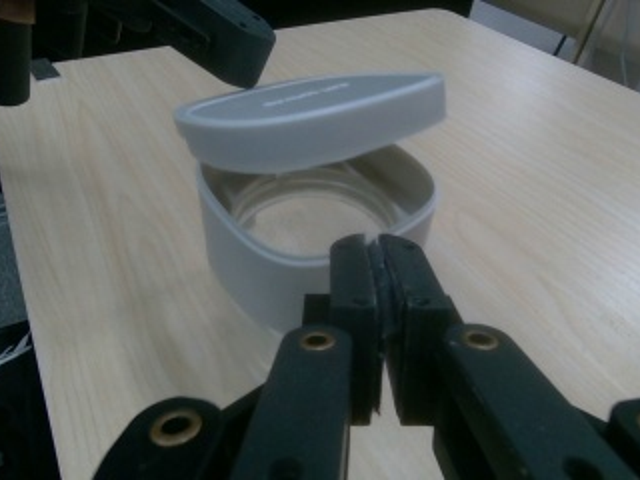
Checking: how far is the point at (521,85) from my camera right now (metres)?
~0.455 m
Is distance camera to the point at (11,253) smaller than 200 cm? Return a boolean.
true
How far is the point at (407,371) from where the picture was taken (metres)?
~0.076 m
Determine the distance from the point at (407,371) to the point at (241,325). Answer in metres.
~0.164 m
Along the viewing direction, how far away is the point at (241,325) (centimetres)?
~22.8 cm
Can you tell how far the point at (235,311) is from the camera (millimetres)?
~235 mm
